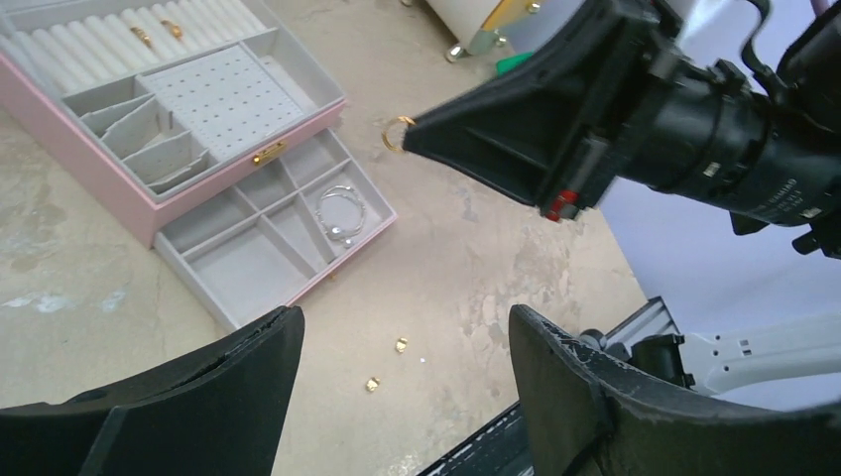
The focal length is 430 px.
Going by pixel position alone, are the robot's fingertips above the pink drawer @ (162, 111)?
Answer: no
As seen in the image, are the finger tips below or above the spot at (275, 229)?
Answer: below
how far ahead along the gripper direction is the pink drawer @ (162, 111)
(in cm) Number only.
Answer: 23.0
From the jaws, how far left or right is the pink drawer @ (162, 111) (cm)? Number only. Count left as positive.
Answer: +20.8
